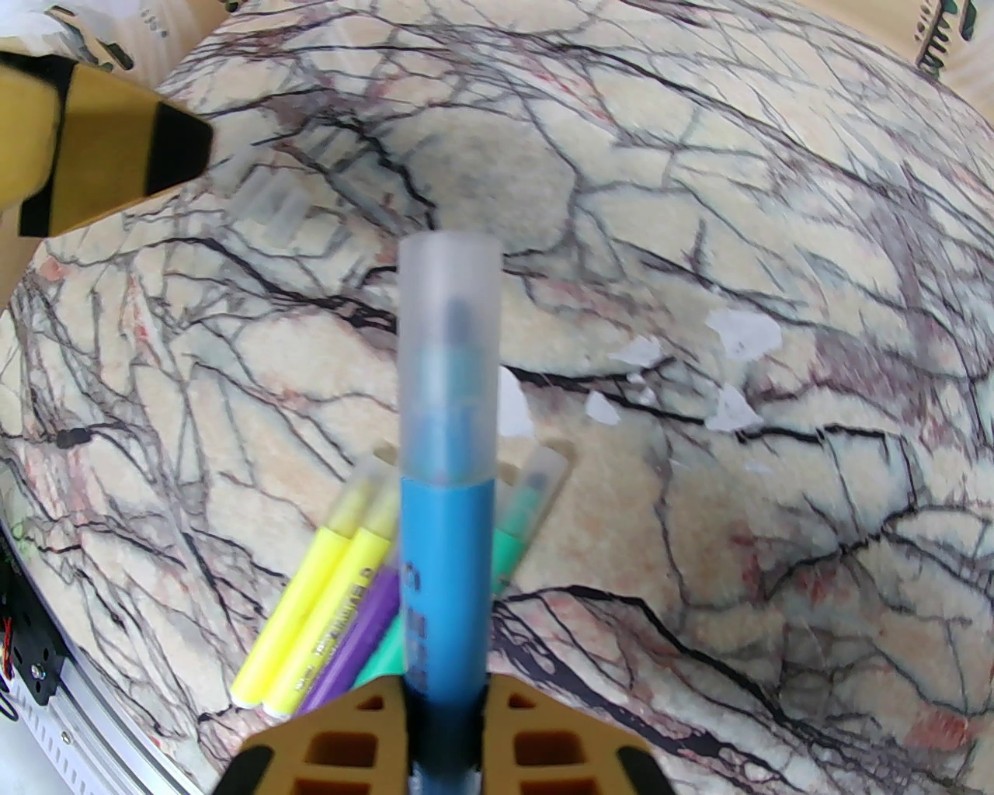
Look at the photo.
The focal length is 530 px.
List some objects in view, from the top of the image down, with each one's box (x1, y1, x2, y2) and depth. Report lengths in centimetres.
1. clear plastic cap: [398, 231, 502, 487]; 7.0 cm
2. white paper scrap: [705, 309, 783, 361]; 19.5 cm
3. white paper scrap: [609, 336, 662, 368]; 20.5 cm
4. white paper scrap: [498, 366, 535, 438]; 21.1 cm
5. white paper scrap: [705, 384, 763, 432]; 18.8 cm
6. white paper scrap: [585, 391, 620, 425]; 20.4 cm
7. green marker: [353, 446, 568, 688]; 19.2 cm
8. clear plastic cap: [497, 446, 568, 543]; 19.2 cm
9. clear plastic cap: [325, 454, 397, 539]; 20.9 cm
10. yellow marker: [230, 456, 396, 708]; 18.9 cm
11. clear plastic cap: [362, 467, 401, 540]; 20.0 cm
12. yellow marker: [262, 474, 400, 718]; 19.2 cm
13. purple marker: [297, 554, 400, 715]; 18.9 cm

